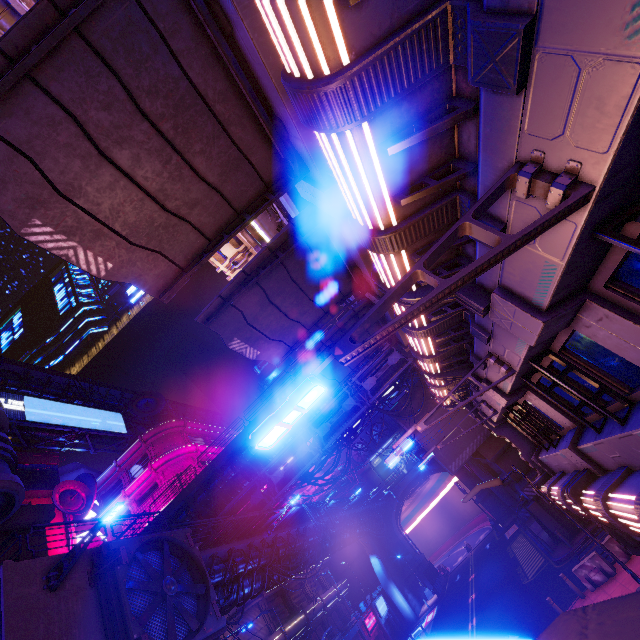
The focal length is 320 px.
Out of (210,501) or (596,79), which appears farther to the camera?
(210,501)

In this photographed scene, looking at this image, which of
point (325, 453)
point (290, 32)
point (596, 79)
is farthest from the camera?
point (325, 453)

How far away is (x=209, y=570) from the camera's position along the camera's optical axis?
1669 cm

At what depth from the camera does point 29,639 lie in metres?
8.95

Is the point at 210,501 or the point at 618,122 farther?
the point at 210,501

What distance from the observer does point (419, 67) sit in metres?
2.51

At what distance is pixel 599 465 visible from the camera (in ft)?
23.0

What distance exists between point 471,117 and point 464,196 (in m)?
0.95

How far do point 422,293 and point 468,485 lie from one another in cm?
5477

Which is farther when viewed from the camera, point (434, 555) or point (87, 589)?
point (434, 555)

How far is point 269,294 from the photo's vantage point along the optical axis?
895cm

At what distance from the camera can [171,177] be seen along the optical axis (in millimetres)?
5734

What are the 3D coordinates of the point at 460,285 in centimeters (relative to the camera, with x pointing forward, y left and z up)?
(260, -114, 28)

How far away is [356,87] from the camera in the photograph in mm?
2465

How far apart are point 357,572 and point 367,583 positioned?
74.6 inches

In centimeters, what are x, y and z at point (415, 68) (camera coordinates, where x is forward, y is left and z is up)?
(250, -75, 197)

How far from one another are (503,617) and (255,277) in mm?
27876

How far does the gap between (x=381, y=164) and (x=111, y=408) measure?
58144 millimetres

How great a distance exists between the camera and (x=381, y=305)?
8.78 ft

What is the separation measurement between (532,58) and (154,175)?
5.56 meters

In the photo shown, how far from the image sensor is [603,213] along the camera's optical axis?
267cm

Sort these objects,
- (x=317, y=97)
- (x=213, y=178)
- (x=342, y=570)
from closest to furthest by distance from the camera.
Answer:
1. (x=317, y=97)
2. (x=213, y=178)
3. (x=342, y=570)

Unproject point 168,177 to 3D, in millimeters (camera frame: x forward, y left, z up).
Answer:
(5703, 2700, 2540)
